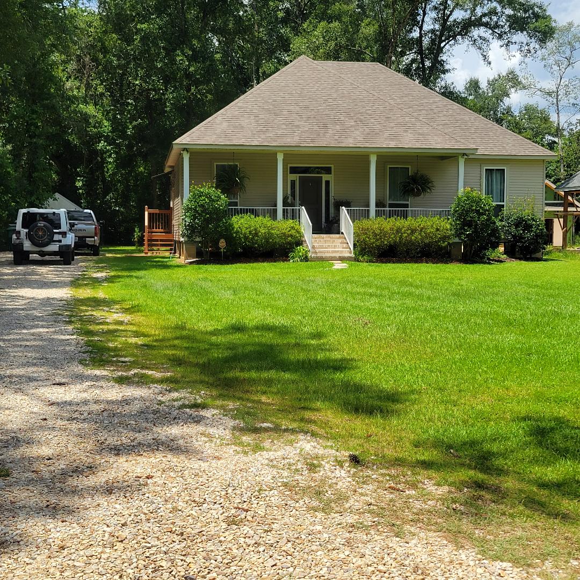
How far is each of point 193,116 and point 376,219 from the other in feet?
62.4

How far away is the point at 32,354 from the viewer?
7336 millimetres

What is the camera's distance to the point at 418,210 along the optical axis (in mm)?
24125

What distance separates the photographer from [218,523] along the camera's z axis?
334 centimetres

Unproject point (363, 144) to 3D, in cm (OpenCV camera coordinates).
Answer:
(256, -503, 2202)

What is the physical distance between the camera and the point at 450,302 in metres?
11.2

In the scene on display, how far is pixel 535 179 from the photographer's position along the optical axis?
84.8 feet

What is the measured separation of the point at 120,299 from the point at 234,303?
249 cm

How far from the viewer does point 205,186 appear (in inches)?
857

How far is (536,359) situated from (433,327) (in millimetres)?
2036

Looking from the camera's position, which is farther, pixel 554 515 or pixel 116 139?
pixel 116 139

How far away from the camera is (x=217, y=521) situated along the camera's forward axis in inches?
132

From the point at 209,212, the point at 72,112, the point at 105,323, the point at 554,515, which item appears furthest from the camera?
the point at 72,112

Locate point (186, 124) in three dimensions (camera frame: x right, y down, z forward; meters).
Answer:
(-5.96, -9.50, 36.44)

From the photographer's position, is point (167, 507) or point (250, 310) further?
point (250, 310)

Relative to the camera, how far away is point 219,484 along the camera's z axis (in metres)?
3.82

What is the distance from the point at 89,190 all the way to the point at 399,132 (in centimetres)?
2338

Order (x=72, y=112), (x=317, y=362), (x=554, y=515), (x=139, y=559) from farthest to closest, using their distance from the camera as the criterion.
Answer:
(x=72, y=112) > (x=317, y=362) > (x=554, y=515) > (x=139, y=559)

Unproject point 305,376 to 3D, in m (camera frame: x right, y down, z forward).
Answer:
(0.16, 0.87, 6.42)

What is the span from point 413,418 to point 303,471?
1.37m

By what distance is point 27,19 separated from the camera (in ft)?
67.8

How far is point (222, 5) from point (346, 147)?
18078mm

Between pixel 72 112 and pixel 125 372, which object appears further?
pixel 72 112
